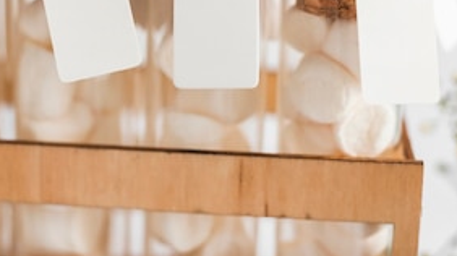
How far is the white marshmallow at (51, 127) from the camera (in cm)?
35.8
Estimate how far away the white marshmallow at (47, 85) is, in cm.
35.7
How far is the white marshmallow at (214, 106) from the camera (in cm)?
35.0
